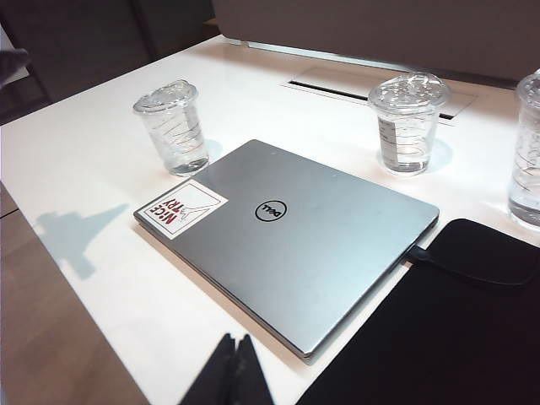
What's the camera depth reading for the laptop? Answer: 43.6 cm.
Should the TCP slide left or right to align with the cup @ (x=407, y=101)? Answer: Right.
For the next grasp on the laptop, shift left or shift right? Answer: Right.
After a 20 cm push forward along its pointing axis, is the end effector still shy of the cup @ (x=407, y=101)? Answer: Yes.
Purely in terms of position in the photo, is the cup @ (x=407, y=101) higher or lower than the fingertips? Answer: Higher.
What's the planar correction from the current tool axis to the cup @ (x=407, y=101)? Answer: Right: 15.8 cm, then down: 5.6 cm.
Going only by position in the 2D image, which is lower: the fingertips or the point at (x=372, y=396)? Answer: The point at (x=372, y=396).
